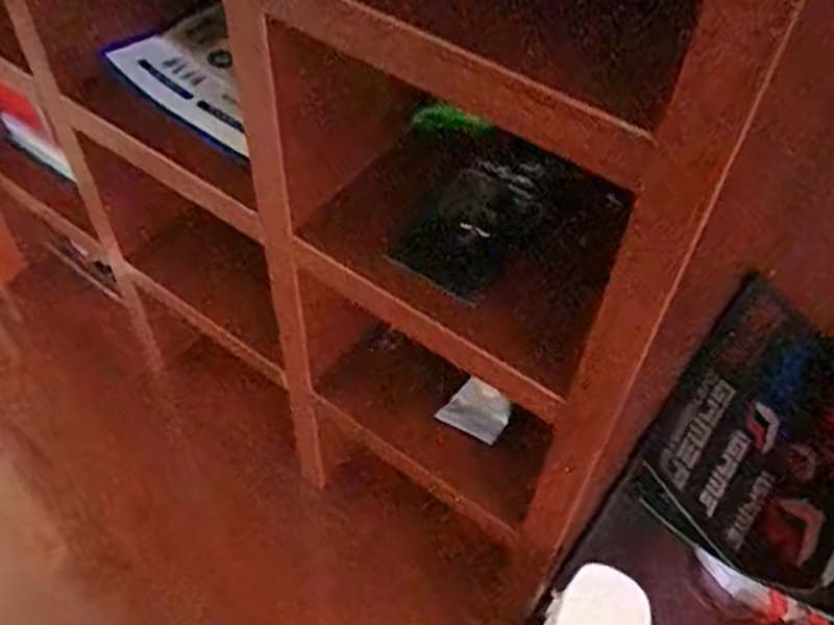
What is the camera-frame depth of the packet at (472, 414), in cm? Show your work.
Opposite edges: (452, 395), (506, 426)
Real span across the view ≈ 3.1 cm
Span in the image = √((506 − 452)² + (426 − 395)²) = 62 px
Focal length ≈ 790 px
Distance from the camera = focal length × real span / span in the image = 790 × 3.1 / 62 = 39.5 cm
